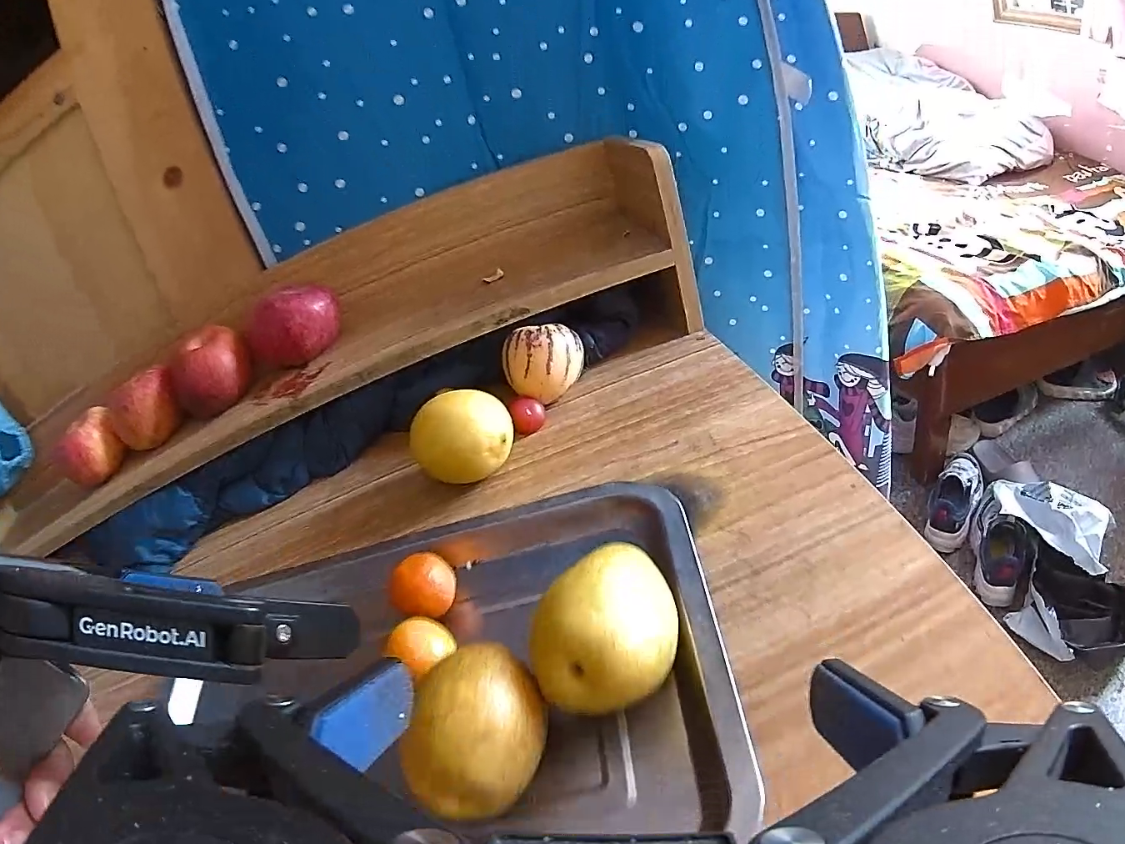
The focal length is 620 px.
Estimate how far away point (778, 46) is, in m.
0.351
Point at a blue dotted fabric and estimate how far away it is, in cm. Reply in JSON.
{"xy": [364, 77], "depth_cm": 33.8}
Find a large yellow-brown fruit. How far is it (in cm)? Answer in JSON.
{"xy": [471, 747], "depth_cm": 18.8}
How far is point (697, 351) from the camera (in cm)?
41.3
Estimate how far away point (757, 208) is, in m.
0.456
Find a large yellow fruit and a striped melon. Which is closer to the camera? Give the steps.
Large yellow fruit: at (605, 623), depth ≈ 20.5 cm
Striped melon: at (541, 355), depth ≈ 37.8 cm
Comparison: 20.5 < 37.8
Closer to the camera: large yellow fruit
